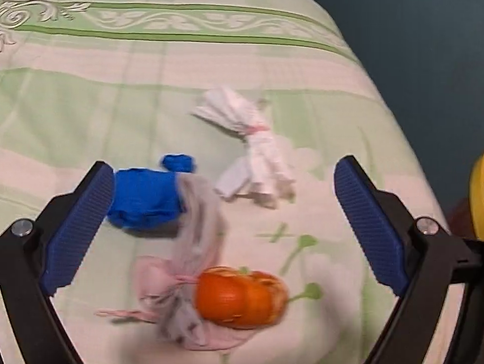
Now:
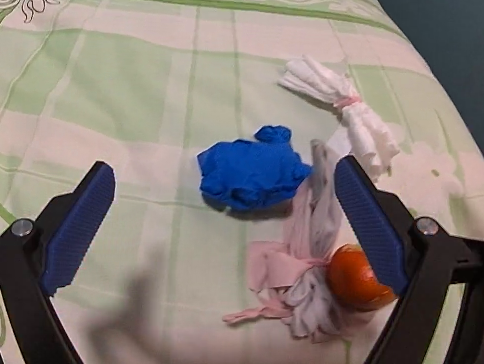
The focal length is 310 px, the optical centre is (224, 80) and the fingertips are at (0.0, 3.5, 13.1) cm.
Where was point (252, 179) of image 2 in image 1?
[132, 203]
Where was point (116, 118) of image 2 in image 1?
[49, 147]
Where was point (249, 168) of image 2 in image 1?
[131, 194]
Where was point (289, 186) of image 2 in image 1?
[166, 211]
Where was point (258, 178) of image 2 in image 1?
[138, 203]
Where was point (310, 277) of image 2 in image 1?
[177, 291]
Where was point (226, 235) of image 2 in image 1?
[121, 249]
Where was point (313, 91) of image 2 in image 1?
[222, 120]
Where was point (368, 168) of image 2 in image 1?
[259, 196]
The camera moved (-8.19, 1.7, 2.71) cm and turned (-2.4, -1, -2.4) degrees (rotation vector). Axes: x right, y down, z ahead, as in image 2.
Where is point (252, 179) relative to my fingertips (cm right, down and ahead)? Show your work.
Same point in image 1: (132, 203)
Lens distortion: too large to triangulate
Estimated depth ≈ 18.0 cm
Right of the camera ≈ 1.7 cm
Down from the camera ≈ 6.0 cm
Offset = (right, down, depth) − fingertips = (1.7, 6.0, 18.0) − (0.0, 3.5, 13.1) = (1.7, 2.5, 4.9) cm
Between the fingers? no
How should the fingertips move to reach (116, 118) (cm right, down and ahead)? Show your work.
Same point in image 1: (49, 147)
Lens distortion: too large to triangulate
Estimated depth ≈ 24.5 cm
Right of the camera ≈ -8.9 cm
Down from the camera ≈ 3.2 cm
Offset = (right, down, depth) − fingertips = (-8.9, 3.2, 24.5) − (0.0, 3.5, 13.1) = (-8.9, -0.3, 11.4) cm
Between the fingers? no
